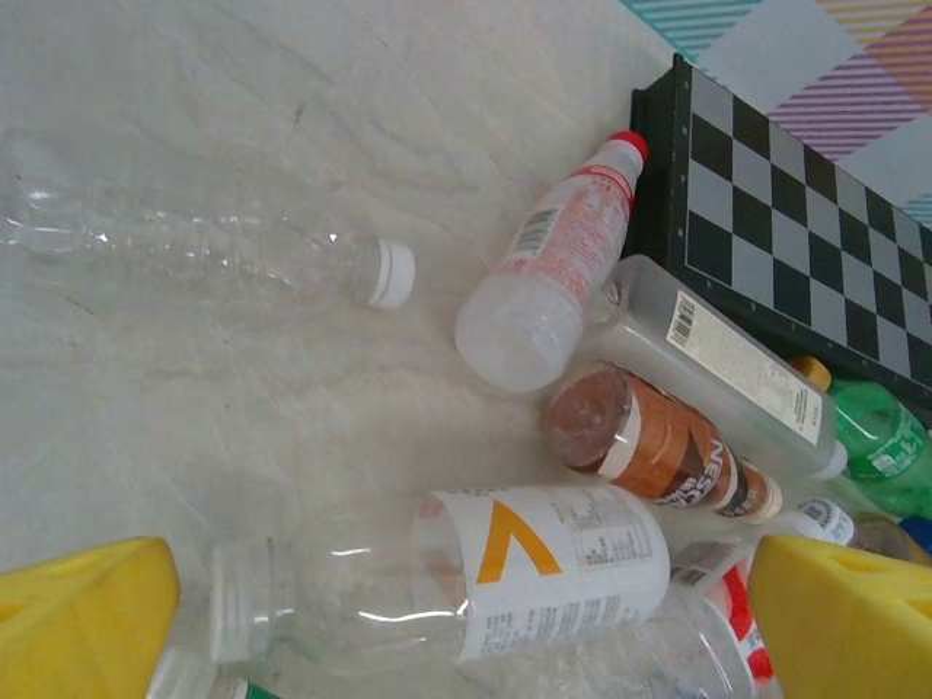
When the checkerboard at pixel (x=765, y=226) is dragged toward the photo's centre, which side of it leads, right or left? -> left
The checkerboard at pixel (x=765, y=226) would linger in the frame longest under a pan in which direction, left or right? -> right
